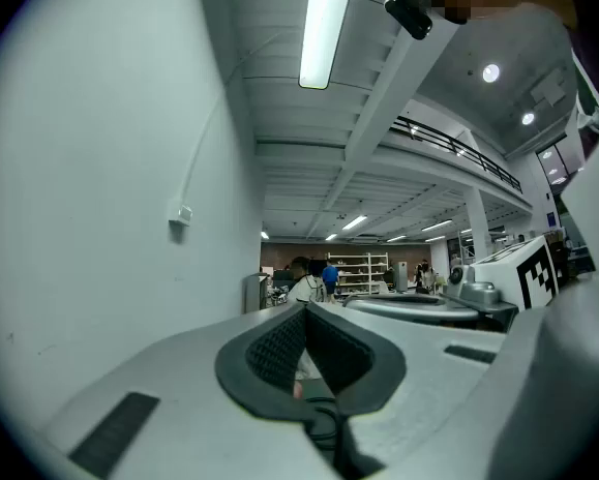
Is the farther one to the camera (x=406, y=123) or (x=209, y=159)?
(x=406, y=123)

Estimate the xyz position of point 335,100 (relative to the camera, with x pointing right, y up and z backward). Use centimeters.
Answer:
(31.3, 122.8, -105.9)

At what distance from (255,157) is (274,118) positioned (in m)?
0.507

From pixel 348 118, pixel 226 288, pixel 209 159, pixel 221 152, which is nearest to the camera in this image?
pixel 209 159

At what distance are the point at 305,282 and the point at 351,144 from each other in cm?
160.9

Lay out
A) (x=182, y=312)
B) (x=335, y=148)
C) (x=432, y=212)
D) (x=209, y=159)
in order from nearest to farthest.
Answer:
(x=182, y=312)
(x=209, y=159)
(x=335, y=148)
(x=432, y=212)

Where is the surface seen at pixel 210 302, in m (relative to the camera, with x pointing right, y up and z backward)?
(-0.519, -0.370, -0.819)

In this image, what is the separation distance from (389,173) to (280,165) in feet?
4.912

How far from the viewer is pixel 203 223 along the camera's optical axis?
740 millimetres

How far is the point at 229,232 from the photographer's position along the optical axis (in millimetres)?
1099

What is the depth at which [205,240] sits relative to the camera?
30.36 inches

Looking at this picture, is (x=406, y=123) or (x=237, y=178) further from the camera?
(x=406, y=123)

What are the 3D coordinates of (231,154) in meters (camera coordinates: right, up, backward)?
(-0.495, 0.606, -0.977)

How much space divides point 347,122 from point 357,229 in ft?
10.170

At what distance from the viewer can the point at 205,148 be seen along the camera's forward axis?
2.130 feet

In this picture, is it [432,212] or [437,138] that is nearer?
[437,138]

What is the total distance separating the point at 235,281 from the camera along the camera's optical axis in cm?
124.8

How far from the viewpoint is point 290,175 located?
2.308 metres

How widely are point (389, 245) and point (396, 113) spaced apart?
4.274m

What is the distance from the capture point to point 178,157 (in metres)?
0.475

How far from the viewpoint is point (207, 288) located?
79.2 centimetres

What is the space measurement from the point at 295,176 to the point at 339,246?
2.807 metres

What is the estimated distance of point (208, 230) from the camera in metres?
0.796
